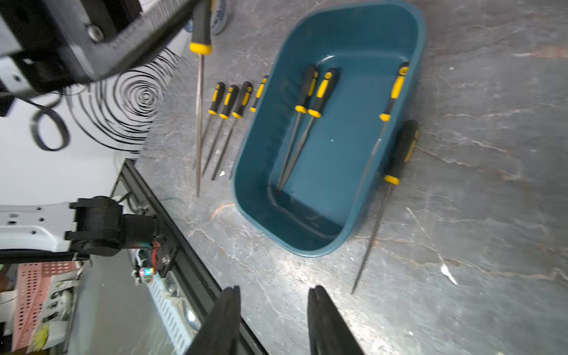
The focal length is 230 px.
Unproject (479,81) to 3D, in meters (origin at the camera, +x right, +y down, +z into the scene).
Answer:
(0.183, -0.085, 0.223)

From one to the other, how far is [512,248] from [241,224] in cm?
29.6

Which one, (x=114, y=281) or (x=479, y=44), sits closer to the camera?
(x=479, y=44)

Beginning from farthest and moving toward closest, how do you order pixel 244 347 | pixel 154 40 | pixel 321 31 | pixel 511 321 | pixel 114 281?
pixel 114 281 > pixel 244 347 > pixel 321 31 > pixel 511 321 > pixel 154 40

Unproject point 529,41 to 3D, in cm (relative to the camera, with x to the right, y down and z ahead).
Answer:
(21.3, -11.2, 20.8)

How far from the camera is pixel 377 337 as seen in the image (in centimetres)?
23.1

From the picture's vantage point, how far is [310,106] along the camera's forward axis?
32.4 cm

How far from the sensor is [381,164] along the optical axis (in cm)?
20.3

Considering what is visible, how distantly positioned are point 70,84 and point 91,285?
2.416 ft

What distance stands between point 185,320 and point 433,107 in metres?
0.446

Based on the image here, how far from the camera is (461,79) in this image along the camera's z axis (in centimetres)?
23.1

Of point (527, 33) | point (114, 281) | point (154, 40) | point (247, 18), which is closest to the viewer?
point (154, 40)

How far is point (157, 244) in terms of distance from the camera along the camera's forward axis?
18.09 inches

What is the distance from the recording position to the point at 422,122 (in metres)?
0.243

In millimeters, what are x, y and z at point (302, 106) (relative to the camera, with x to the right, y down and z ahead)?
(24, -91, 314)

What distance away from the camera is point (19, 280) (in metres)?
0.819

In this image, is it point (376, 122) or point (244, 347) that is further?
point (244, 347)

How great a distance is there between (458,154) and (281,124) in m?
0.200

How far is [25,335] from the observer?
0.666 meters

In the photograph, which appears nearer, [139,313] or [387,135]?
[387,135]

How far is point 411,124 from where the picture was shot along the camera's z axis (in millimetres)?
234

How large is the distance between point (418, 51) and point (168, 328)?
50.7 cm

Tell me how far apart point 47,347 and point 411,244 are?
3.429 ft
